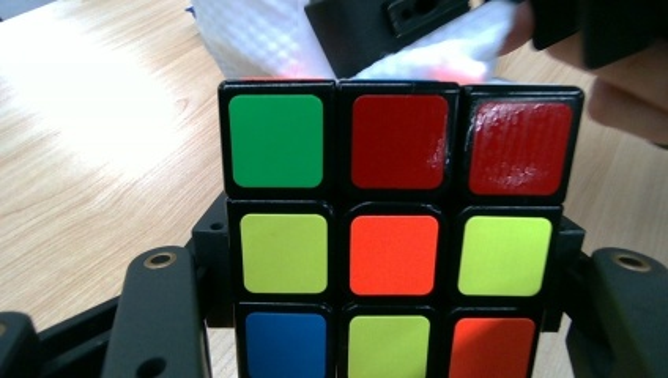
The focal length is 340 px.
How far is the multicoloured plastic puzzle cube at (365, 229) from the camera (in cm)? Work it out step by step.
Physical size: about 6.4 cm
Opposite edges: (230, 229), (556, 229)
Size in pixels = 556 - 230 = 326 px
Distance from the camera = focal length * physical size / size in pixels = 340 * 6.4 / 326 = 6.7 cm
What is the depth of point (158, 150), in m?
0.23
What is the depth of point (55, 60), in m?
0.29
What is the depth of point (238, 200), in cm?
6.7
